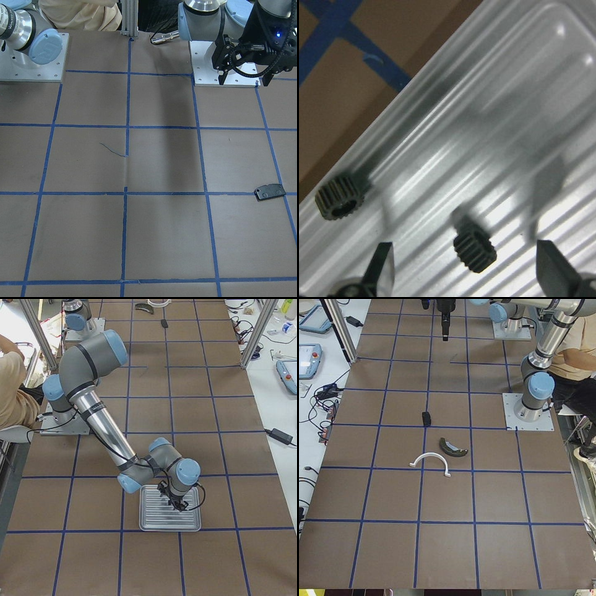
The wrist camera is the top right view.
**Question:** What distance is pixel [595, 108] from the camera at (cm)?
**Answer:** 13.6 cm.

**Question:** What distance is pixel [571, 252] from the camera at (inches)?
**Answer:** 6.2 in.

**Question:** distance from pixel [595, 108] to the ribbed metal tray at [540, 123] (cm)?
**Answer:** 2.6 cm.

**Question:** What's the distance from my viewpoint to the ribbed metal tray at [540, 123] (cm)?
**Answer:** 13.9 cm.

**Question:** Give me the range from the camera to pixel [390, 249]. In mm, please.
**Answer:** 141 mm.

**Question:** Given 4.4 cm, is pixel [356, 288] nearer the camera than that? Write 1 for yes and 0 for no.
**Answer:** 0

